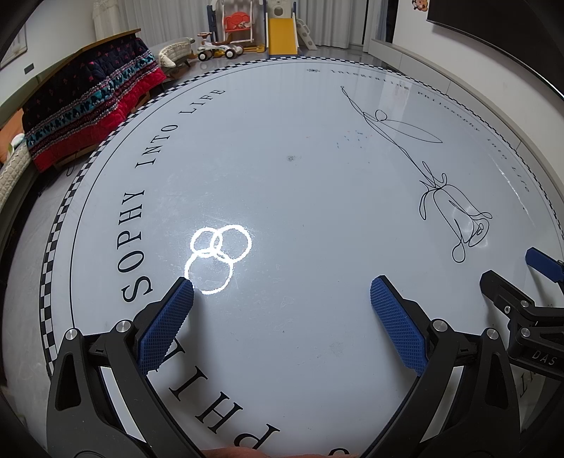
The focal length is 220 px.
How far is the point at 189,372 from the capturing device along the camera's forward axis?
0.283ft

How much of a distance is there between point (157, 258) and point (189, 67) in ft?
9.42

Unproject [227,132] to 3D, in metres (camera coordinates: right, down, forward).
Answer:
(-0.056, -0.093, 0.202)

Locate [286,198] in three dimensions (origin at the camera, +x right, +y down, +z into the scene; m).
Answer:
(0.002, -0.018, 0.151)

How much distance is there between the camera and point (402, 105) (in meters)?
0.27

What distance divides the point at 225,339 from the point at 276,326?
1.09 inches

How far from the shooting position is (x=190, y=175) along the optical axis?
0.547 feet

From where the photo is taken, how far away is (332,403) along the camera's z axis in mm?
78

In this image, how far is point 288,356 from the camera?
9.4 centimetres

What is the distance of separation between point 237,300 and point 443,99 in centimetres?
54.1

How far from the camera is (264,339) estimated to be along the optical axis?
99 mm

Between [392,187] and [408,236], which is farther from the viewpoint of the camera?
[392,187]

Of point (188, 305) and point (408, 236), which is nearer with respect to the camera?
point (188, 305)

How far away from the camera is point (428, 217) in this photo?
143 mm

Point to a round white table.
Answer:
[300,197]

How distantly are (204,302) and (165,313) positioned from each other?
34mm

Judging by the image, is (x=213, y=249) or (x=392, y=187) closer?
(x=213, y=249)

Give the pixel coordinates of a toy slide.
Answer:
(282, 35)

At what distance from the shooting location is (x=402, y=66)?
51.53 inches
